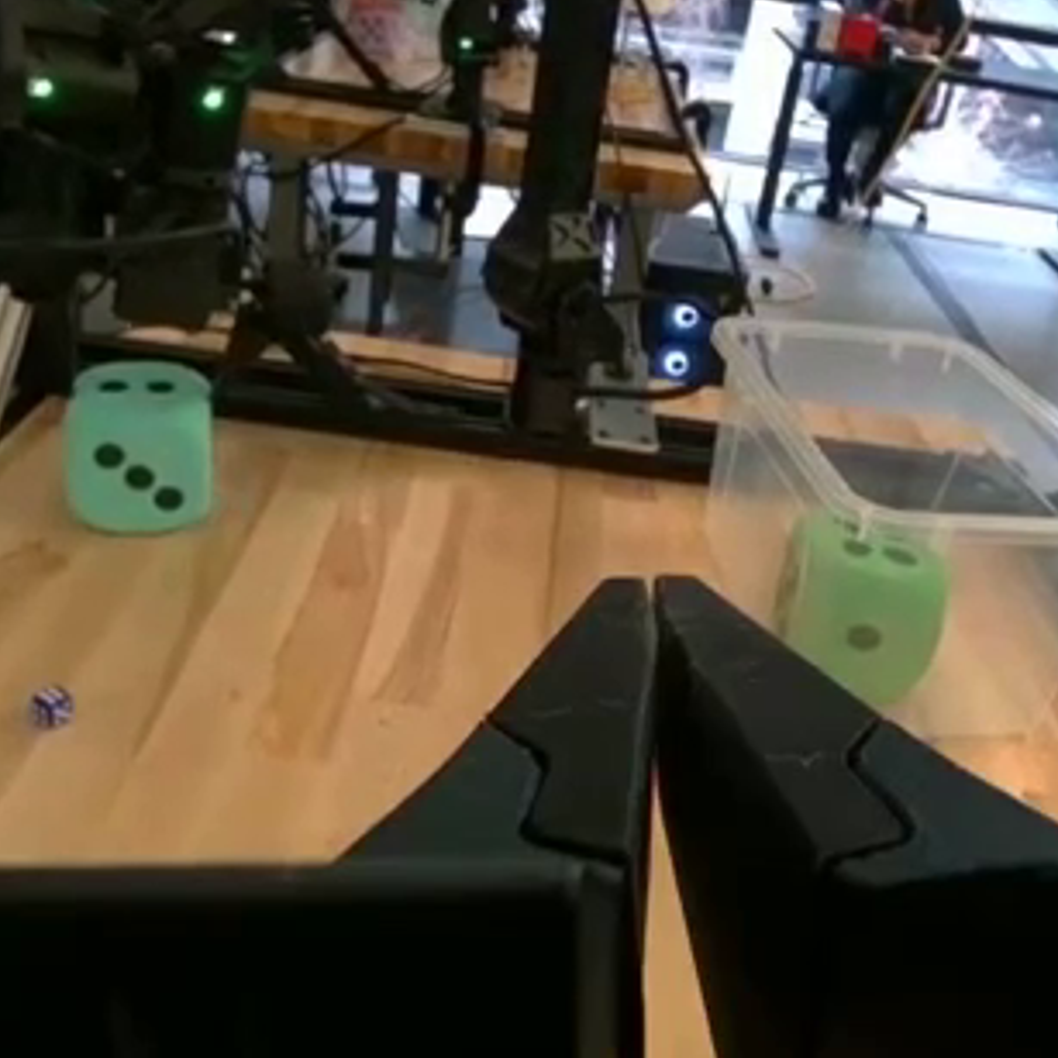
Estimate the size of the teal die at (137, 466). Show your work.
Physical span ≈ 10.3 cm
Edges: (137, 363), (137, 532)
Span in the image = 532 - 363 = 169 px
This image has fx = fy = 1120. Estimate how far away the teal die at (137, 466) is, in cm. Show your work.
Distance = focal length × physical span / span in the image = 1120 × 10.3 / 169 = 68.3 cm
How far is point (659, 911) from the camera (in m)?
0.479
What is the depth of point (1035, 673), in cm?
58.7
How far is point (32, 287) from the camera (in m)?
0.592
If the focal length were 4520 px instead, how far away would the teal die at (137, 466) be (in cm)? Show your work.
Distance = focal length × physical span / span in the image = 4520 × 10.3 / 169 = 275.5 cm
